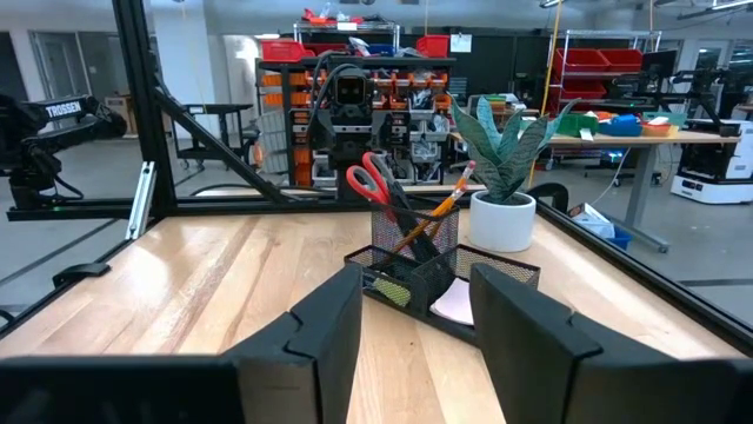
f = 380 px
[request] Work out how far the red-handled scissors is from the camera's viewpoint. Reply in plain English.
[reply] Along the camera's viewing axis, the red-handled scissors is 49.6 cm out.
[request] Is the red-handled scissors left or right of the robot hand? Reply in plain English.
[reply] To bring the tool in line with the red-handled scissors, nudge it left.
